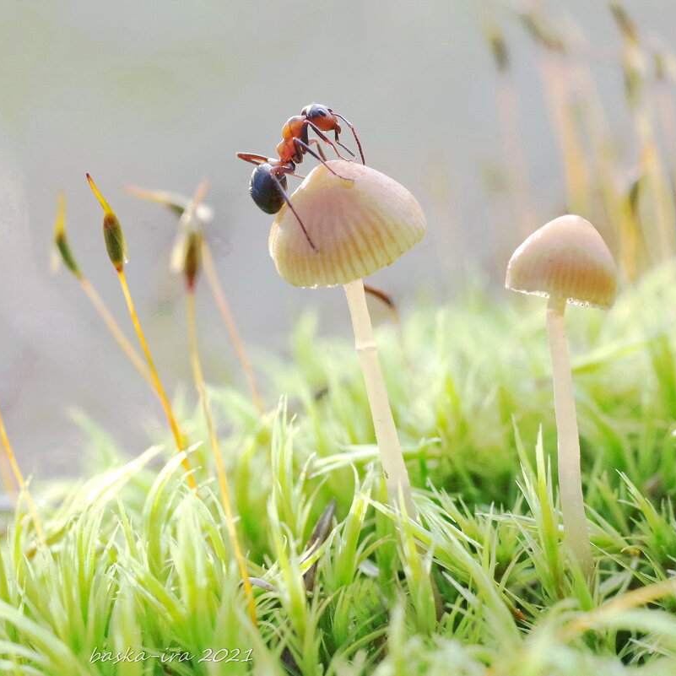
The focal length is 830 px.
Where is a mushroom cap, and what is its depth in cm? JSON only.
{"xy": [345, 225], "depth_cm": 4.4}
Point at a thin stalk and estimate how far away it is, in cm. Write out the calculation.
Position in the image: (215, 450)
Opposite edges: (186, 294), (253, 624)
Apparent size = sqrt((253 - 186)**2 + (624 - 294)**2) = 337 px
True size ~ 1.9 cm
Depth = focal length * true size / apparent size = 830 * 1.9 / 337 = 4.7 cm
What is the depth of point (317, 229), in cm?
4.5
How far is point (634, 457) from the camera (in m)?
0.061
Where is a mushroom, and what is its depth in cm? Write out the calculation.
Position in the image: (563, 281)
Opposite edges: (560, 218), (586, 574)
Apparent size = sqrt((586 - 560)**2 + (574 - 218)**2) = 357 px
True size ~ 1.9 cm
Depth = focal length * true size / apparent size = 830 * 1.9 / 357 = 4.4 cm
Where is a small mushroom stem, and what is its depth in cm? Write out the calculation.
Position in the image: (567, 440)
Opposite edges: (554, 296), (586, 576)
Apparent size = sqrt((586 - 554)**2 + (576 - 296)**2) = 282 px
True size ~ 1.6 cm
Depth = focal length * true size / apparent size = 830 * 1.6 / 282 = 4.7 cm
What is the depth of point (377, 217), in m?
0.045
